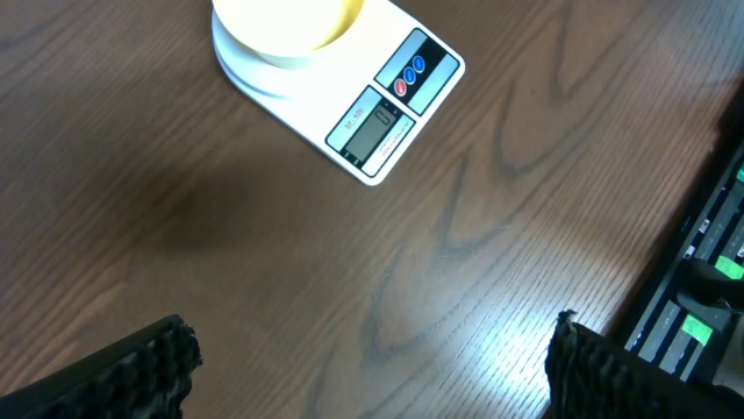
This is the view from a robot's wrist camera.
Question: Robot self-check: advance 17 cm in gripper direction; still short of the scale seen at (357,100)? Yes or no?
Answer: Yes.

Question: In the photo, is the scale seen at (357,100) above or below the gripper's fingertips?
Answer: Above.

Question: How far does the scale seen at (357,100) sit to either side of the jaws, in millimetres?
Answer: 17 mm left.

